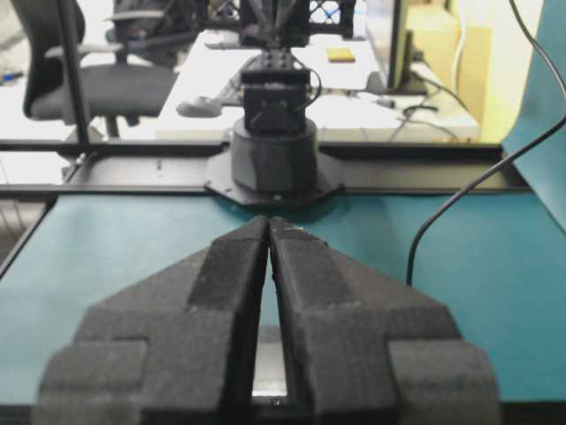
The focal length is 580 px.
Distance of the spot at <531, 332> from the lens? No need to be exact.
0.58 meters
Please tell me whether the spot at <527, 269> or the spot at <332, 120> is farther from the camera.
the spot at <332, 120>
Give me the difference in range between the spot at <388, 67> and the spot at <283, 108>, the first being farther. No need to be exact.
0.57 meters
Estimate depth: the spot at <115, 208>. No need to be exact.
0.77 meters
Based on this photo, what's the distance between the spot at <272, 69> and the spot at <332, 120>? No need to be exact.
0.46 meters
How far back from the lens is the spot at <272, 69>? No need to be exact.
0.65 meters
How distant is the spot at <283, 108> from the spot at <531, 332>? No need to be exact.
0.36 meters
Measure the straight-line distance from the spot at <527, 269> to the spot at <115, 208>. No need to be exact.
0.52 meters
